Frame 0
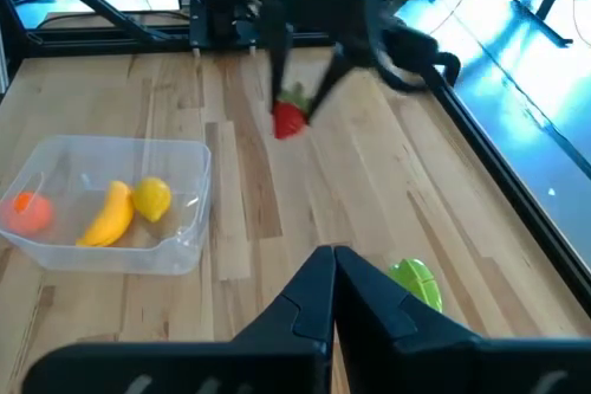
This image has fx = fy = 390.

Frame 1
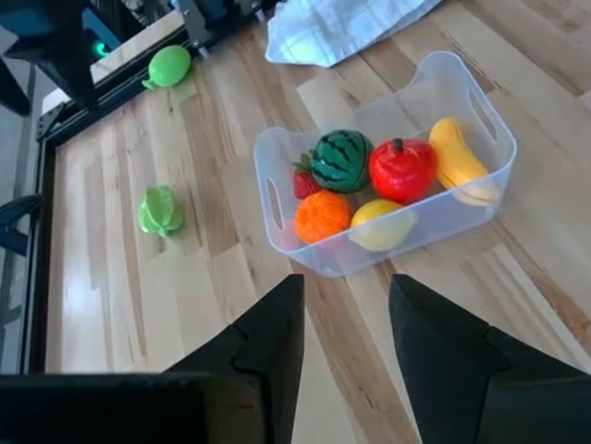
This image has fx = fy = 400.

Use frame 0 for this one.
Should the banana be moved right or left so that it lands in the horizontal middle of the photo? Right.
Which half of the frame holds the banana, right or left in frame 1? Right.
